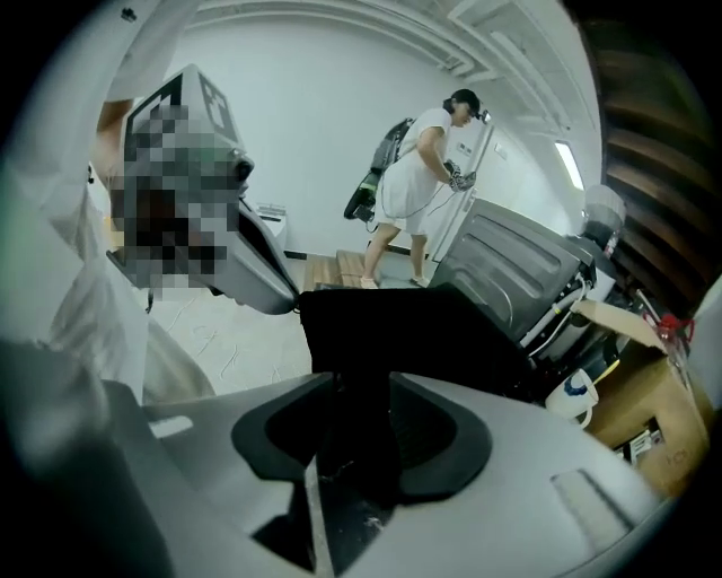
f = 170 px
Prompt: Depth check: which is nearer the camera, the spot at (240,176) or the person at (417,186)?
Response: the spot at (240,176)

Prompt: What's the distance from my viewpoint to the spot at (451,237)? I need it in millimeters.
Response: 2189 mm

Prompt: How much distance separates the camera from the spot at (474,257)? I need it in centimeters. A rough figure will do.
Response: 63 cm

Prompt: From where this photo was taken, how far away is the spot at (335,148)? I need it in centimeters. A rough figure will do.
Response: 135 cm

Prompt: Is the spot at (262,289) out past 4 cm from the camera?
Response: yes

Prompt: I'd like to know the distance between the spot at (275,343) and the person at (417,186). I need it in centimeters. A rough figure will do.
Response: 140 cm

